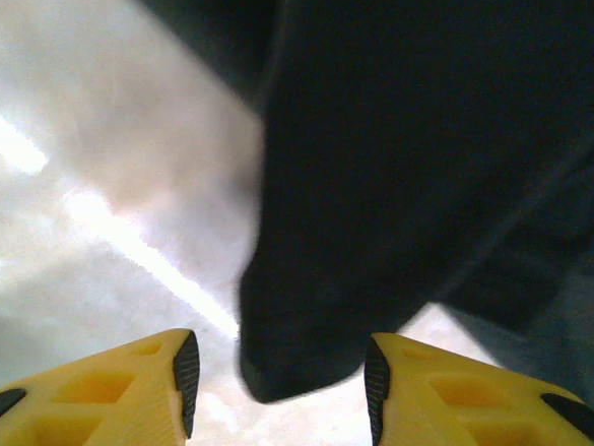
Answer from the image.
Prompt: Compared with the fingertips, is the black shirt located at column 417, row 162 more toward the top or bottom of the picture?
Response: top

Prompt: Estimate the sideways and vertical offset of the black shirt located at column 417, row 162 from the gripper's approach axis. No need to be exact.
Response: right 2 inches and up 1 inch

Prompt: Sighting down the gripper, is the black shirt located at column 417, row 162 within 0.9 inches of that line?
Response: no

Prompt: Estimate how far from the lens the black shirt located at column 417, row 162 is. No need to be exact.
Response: approx. 6 inches

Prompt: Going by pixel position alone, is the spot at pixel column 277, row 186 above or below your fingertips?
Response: above

